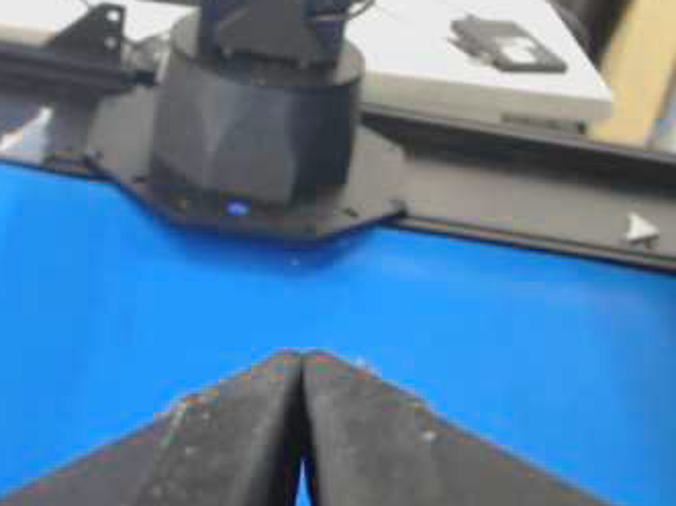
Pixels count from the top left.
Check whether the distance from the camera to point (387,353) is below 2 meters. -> Yes
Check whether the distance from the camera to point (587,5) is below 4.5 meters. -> Yes
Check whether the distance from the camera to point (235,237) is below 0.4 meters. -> No
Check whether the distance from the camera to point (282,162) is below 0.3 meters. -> No
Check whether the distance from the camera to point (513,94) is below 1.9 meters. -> Yes
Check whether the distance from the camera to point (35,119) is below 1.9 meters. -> Yes
